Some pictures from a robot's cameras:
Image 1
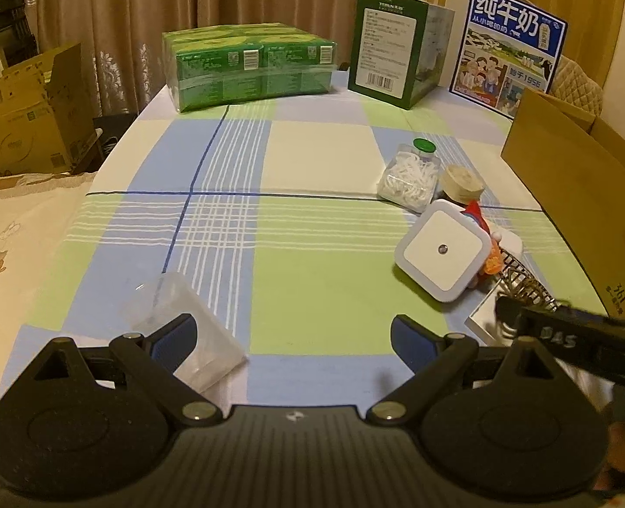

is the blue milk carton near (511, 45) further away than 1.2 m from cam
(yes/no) No.
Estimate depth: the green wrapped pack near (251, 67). 0.426 m.
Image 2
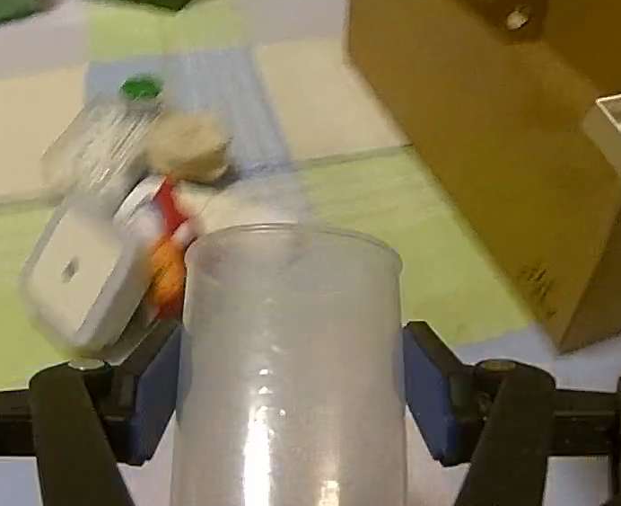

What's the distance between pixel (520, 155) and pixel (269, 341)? 0.245 m.
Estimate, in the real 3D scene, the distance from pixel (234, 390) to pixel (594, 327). 0.265 m.
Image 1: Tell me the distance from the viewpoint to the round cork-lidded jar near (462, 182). 0.314 m.
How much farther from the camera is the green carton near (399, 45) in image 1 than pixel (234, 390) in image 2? 0.316 m.
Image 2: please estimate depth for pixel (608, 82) 0.538 m.
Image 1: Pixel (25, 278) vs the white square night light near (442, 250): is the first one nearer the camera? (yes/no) No.
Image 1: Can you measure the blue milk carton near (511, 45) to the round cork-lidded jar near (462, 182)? 0.489 m.
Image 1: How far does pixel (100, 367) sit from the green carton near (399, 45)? 0.572 m.
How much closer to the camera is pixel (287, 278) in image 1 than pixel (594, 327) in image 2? 0.085 m.
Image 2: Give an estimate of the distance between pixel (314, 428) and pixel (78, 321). 0.218 m.
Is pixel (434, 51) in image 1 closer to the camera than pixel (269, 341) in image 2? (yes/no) No.
